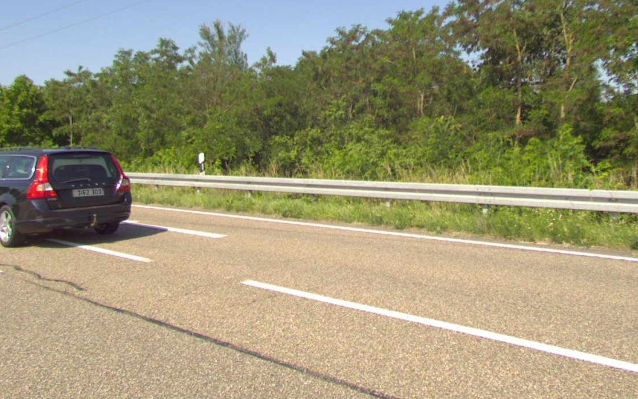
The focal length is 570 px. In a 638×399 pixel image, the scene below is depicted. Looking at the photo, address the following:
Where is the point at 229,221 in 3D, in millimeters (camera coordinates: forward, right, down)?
(11667, -1817, 414)

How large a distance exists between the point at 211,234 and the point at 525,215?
519 cm

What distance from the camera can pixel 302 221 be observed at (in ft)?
37.3

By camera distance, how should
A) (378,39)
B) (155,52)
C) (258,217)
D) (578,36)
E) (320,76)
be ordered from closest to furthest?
(258,217) < (578,36) < (378,39) < (320,76) < (155,52)

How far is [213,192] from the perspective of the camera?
1419 centimetres

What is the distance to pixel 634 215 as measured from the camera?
826 centimetres

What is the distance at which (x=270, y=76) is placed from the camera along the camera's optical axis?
27.6 metres

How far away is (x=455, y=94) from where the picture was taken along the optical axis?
71.9 ft

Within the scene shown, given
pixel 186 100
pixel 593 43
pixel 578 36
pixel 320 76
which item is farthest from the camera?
pixel 186 100

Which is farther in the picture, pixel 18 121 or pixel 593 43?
pixel 18 121

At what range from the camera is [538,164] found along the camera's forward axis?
1437cm

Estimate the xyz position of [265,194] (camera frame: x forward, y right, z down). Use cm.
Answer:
(1373, -127, -13)

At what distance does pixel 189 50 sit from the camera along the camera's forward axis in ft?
109

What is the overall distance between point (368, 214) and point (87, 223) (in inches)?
202

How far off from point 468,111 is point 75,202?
1927cm

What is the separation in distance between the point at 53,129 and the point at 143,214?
37309mm

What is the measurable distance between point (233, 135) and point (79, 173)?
621 inches

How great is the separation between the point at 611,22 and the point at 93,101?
1235 inches

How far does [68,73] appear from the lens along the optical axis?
1471 inches

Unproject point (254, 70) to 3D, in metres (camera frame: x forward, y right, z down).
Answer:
(29.82, -3.44, -6.68)

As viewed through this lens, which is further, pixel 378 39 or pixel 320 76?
pixel 320 76

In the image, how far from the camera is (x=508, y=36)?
61.6 feet

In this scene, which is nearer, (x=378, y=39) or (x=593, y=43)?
(x=593, y=43)
